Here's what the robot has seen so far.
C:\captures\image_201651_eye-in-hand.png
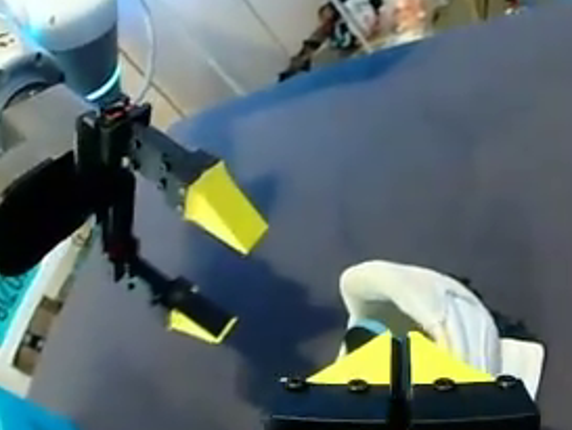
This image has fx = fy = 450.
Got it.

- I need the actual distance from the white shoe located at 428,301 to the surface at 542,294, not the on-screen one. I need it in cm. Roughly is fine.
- Around 12 cm.
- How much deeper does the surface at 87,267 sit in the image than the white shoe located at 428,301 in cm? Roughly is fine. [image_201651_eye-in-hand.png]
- Around 71 cm.
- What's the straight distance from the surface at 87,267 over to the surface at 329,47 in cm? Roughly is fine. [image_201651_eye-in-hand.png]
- Around 226 cm.
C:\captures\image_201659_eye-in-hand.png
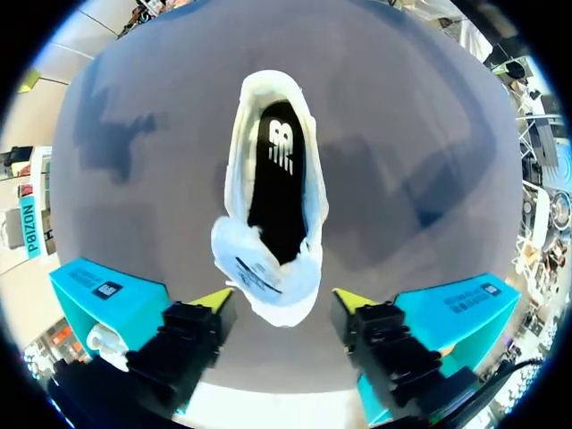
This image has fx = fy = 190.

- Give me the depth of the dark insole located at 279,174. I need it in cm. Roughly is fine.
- Around 20 cm.
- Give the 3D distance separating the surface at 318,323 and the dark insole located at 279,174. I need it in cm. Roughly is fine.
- Around 24 cm.
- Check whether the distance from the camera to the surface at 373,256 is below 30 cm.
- Yes.
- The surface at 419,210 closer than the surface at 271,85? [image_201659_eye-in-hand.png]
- No.
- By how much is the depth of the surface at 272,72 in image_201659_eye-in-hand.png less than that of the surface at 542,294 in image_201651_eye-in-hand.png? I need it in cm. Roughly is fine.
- 14 cm.
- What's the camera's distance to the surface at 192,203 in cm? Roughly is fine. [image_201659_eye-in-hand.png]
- Around 25 cm.
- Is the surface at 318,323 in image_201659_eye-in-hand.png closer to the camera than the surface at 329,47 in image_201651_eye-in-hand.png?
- Yes.
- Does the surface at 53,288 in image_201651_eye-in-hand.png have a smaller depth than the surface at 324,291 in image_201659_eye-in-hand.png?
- No.
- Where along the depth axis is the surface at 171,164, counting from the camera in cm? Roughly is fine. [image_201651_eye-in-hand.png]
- Around 21 cm.
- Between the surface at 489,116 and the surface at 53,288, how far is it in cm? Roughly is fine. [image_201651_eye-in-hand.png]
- Around 163 cm.
